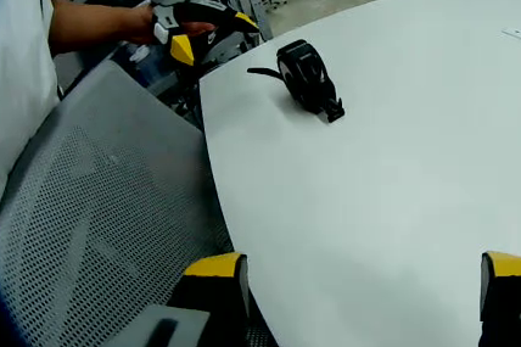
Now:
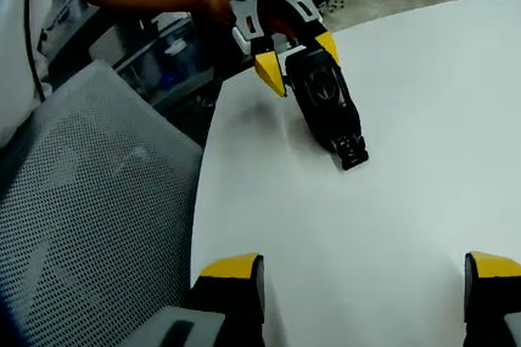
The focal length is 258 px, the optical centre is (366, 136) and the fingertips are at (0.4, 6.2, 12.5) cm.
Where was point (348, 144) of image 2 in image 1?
[330, 105]
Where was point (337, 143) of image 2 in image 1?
[323, 105]
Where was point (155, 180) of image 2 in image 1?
[172, 161]
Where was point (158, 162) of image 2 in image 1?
[172, 146]
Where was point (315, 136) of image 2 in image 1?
[304, 106]
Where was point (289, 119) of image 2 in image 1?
[277, 100]
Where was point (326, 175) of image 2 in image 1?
[318, 131]
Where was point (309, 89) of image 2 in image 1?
[300, 69]
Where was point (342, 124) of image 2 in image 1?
[324, 94]
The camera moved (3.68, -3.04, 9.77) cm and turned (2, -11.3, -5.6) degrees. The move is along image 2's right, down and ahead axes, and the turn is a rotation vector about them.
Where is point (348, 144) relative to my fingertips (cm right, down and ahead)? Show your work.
In image 1: (330, 105)
Lens distortion: small
Corrected for the turn = (330, 105) rotated by (-2, 11.3, 5.6) degrees = (384, 113)
Disparity in x = 384 − 348 = 36 px
Pixels from centre = 384 − 366 = 18 px
Depth = (focal length × move right − pixels from centre × move ahead) / disparity = (258 × 3.68 − 18 × 9.77) / 36 = (949.44 − 175.86) / 36 = 773.58 / 36 = 21.5 cm
Right of the camera = (x − centre x) × depth / focal length = (348 − 366) × 21.5 / 258 = -1.5 cm
Down from the camera = (y − centre y) × depth / focal length = (144 − 136) × 21.5 / 258 = 0.7 cm
From the fingertips = (right, down, depth) − fingertips = (-1.5, 0.7, 21.5) − (0.4, 6.2, 12.5) = (-1.9, -5.5, 9.0) cm
Between the fingers? no
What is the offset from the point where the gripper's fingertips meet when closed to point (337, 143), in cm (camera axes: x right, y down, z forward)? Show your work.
In image 1: (323, 105)
Lens distortion: small
Corrected for the turn = (323, 105) rotated by (-2, 11.3, 5.6) degrees = (377, 113)
Disparity in x = 377 − 337 = 40 px
Pixels from centre = 377 − 366 = 11 px
Depth = (focal length × move right − pixels from centre × move ahead) / disparity = (258 × 3.68 − 11 × 9.77) / 40 = (949.44 − 107.47) / 40 = 841.97 / 40 = 21.0 cm
Right of the camera = (x − centre x) × depth / focal length = (337 − 366) × 21.0 / 258 = -2.4 cm
Down from the camera = (y − centre y) × depth / focal length = (143 − 136) × 21.0 / 258 = 0.6 cm
From the fingertips = (right, down, depth) − fingertips = (-2.4, 0.6, 21.0) − (0.4, 6.2, 12.5) = (-2.8, -5.6, 8.5) cm
Between the fingers? no
